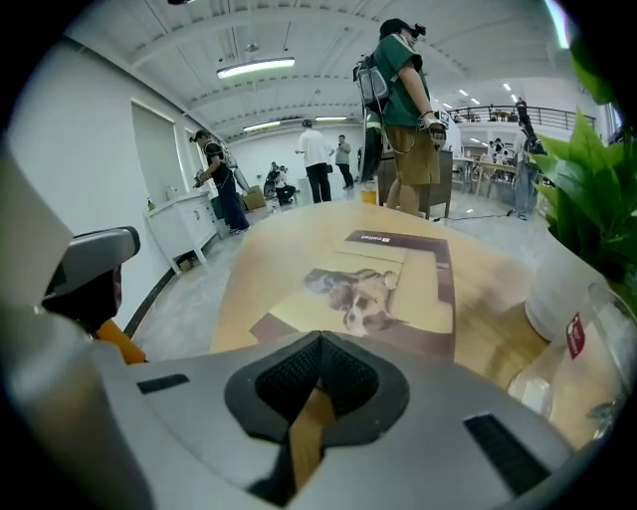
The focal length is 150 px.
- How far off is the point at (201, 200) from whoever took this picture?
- approximately 176 cm
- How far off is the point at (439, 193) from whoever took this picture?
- approximately 125 cm
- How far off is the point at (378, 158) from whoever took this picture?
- approximately 71 cm
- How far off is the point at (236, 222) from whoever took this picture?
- approximately 221 cm
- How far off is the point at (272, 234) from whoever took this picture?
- approximately 47 cm
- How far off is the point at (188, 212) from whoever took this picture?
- approximately 142 cm
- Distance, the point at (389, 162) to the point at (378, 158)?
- approximately 110 cm
